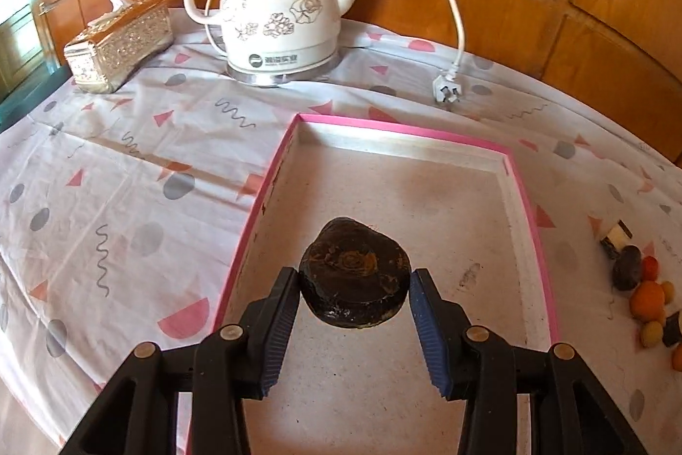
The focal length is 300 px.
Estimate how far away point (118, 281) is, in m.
0.16
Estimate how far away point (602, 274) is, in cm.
19.8
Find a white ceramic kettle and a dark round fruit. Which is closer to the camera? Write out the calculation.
White ceramic kettle: pixel (283, 2), depth ≈ 25.3 cm
Dark round fruit: pixel (354, 271), depth ≈ 10.9 cm
Depths: 10.9 < 25.3
Closer to the camera: dark round fruit
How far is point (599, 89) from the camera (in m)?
0.33
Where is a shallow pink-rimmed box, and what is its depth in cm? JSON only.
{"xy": [449, 196], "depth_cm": 22.7}
